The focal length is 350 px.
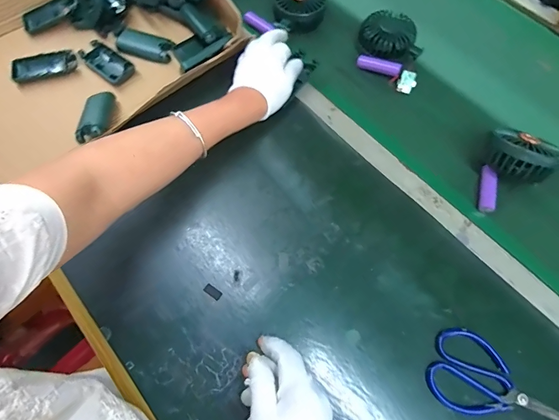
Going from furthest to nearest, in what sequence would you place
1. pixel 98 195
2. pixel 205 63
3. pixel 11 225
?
pixel 205 63, pixel 98 195, pixel 11 225

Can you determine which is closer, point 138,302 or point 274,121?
point 138,302

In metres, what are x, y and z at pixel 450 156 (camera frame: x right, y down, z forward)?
(0.244, -0.076, 0.509)

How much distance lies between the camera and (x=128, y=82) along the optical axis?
20.92 inches

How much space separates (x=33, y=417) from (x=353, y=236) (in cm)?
34.4

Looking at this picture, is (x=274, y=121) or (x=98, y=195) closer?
(x=98, y=195)

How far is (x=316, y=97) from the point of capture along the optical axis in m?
0.526

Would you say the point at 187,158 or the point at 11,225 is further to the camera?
the point at 187,158

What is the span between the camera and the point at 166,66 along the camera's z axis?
53.8 cm

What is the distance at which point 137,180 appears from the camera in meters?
0.375

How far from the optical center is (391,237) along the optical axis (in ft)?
1.423

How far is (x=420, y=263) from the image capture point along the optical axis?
1.384 ft

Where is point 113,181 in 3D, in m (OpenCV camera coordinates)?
(-0.169, -0.029, 0.355)

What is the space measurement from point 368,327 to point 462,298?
4.58 inches

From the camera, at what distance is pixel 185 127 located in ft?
1.326

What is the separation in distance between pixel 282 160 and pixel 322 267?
157 mm

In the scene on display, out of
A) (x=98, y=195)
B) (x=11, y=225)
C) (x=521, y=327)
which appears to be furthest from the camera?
(x=521, y=327)

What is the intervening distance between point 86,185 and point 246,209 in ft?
0.620

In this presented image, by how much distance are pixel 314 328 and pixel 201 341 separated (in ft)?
0.422

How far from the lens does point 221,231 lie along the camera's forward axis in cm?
44.6

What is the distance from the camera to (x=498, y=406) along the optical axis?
36.4cm

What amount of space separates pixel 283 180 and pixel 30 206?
0.286 metres

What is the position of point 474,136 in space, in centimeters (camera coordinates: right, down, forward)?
(27.4, -10.4, 50.3)
